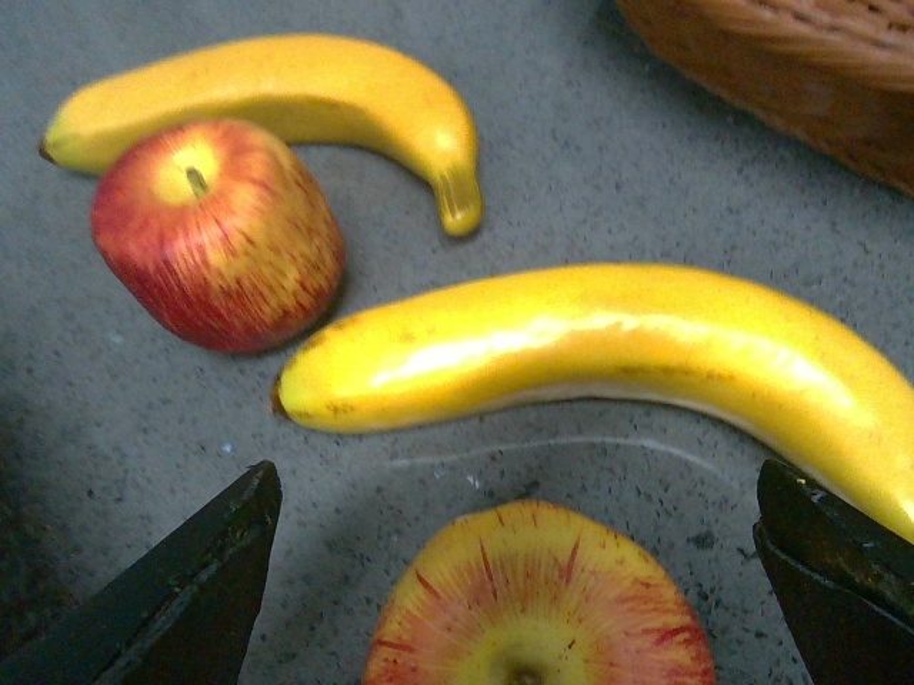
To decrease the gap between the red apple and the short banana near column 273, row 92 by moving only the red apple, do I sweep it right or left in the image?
left
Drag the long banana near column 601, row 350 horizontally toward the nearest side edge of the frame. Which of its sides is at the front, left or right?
right
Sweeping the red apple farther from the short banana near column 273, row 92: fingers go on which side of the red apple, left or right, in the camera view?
left
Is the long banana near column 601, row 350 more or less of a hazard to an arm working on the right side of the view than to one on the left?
more
